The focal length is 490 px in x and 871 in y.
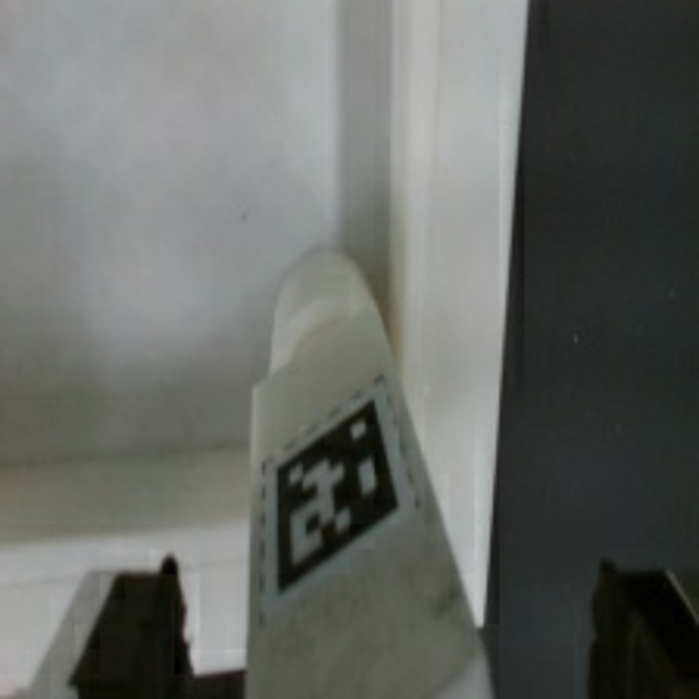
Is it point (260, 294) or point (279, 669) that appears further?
point (260, 294)

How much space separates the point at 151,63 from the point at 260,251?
41 millimetres

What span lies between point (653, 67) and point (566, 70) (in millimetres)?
28

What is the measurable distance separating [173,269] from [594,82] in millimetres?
131

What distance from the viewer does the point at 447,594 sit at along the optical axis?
6.6 centimetres

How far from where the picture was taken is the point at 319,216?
0.147m

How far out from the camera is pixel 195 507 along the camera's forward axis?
5.56 inches

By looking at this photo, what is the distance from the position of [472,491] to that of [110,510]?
103mm

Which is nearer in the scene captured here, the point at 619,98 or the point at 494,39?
the point at 494,39

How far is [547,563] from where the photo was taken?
186 millimetres

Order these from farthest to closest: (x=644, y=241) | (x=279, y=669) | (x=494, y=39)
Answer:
(x=644, y=241)
(x=494, y=39)
(x=279, y=669)

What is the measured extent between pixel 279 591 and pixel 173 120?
9.2 cm

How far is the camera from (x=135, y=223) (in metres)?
0.143

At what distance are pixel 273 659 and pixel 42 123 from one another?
11.4cm

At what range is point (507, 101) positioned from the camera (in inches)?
4.68

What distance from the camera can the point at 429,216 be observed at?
12.3cm

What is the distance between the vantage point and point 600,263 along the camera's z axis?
16.3 cm

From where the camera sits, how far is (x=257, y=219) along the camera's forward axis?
0.479 feet

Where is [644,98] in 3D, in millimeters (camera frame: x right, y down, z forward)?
(90, -43, 153)

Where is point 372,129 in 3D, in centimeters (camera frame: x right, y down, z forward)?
(0.5, -3.5, 14.4)

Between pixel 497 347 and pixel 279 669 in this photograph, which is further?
pixel 497 347

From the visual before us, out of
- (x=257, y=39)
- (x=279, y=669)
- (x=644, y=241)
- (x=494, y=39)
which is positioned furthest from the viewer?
(x=644, y=241)

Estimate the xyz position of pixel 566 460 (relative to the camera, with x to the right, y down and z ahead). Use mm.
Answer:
(76, 23, 177)
